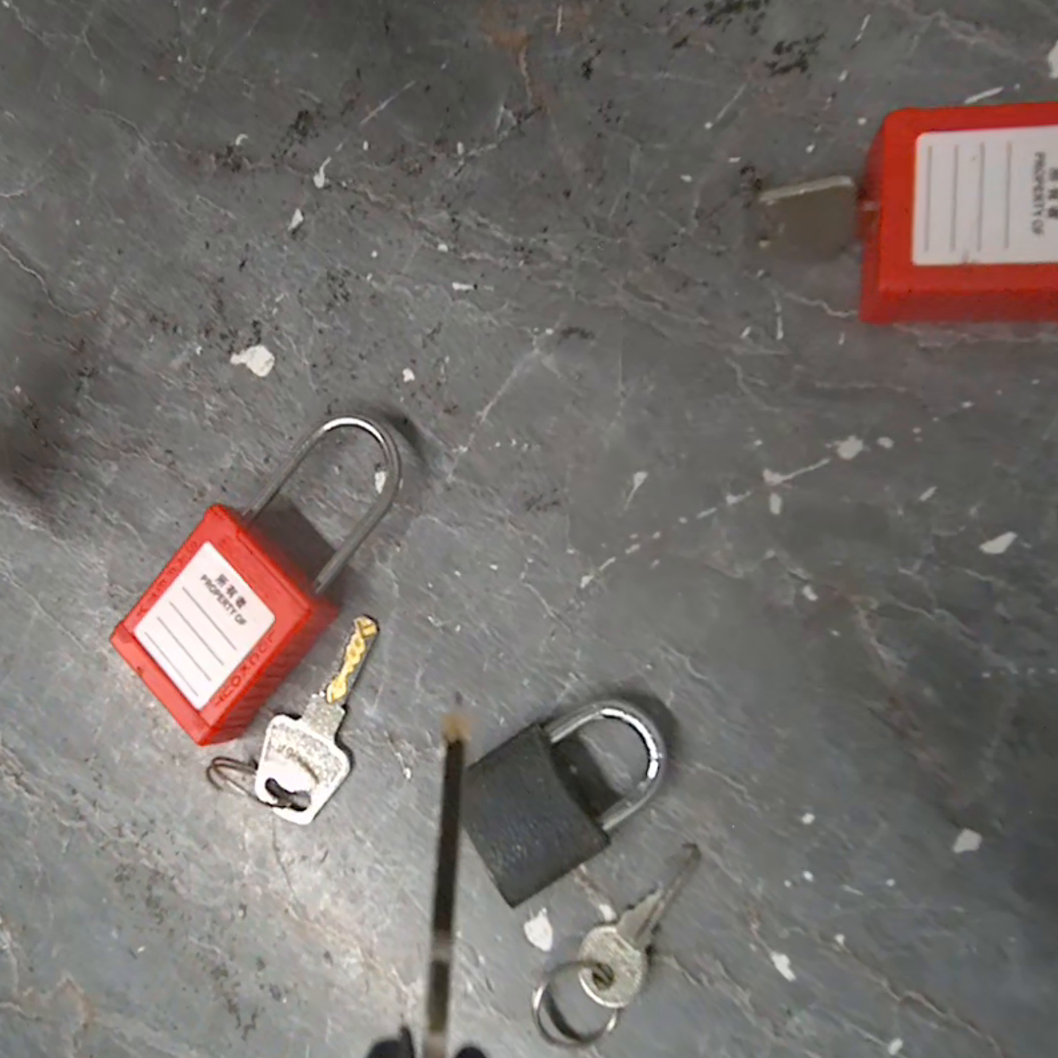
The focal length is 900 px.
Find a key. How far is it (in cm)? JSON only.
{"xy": [299, 777], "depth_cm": 23.7}
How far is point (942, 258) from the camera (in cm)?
18.9
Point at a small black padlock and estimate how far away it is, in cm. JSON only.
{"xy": [530, 826], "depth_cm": 21.0}
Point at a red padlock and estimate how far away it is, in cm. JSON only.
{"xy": [228, 621], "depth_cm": 22.6}
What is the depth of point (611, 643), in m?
0.220
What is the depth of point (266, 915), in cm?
23.8
